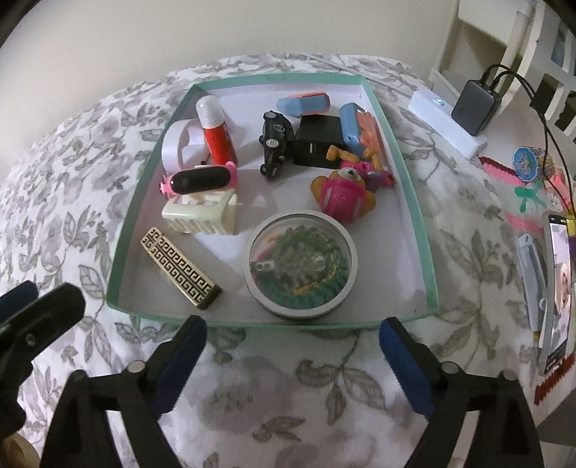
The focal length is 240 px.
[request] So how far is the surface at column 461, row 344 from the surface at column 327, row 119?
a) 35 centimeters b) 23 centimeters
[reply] b
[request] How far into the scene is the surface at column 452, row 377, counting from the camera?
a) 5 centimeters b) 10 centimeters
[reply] a
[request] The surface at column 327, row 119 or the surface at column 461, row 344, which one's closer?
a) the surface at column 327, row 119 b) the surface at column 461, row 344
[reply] b
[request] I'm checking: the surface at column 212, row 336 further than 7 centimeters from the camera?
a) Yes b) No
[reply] a
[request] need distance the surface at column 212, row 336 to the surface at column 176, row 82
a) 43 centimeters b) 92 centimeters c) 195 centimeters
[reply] a
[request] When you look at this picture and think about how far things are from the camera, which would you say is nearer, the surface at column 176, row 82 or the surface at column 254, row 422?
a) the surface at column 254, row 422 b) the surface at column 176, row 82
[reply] a
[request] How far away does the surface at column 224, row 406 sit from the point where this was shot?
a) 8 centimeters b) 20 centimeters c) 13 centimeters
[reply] c
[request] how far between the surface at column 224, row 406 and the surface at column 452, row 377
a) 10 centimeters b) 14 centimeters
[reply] b
